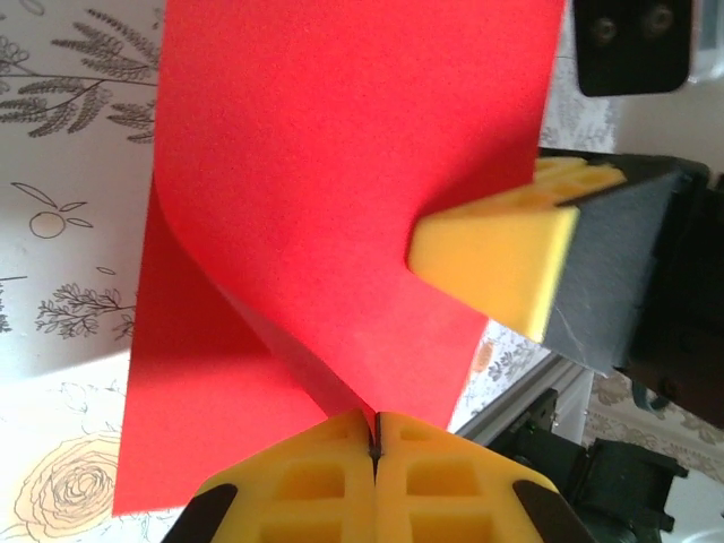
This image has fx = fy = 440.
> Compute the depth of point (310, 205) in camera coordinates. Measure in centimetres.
10.2 centimetres
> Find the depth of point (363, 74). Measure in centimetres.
9.8 centimetres
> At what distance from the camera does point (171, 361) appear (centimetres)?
10.2 centimetres
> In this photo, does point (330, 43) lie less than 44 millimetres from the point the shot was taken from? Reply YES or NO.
NO
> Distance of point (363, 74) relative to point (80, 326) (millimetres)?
118 millimetres
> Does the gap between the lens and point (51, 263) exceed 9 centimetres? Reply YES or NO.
YES
